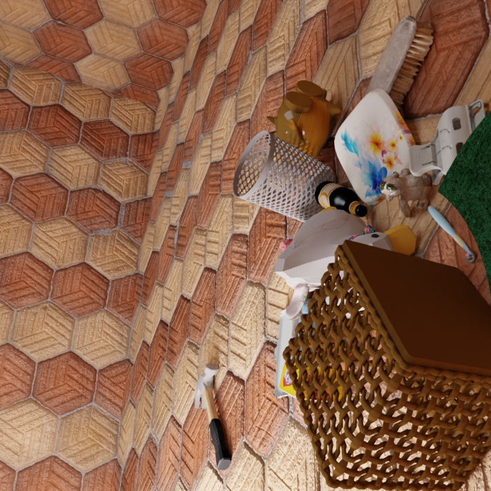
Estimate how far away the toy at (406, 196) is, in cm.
107.6
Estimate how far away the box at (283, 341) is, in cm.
138.8
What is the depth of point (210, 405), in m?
1.70
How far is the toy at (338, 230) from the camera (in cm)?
114.8
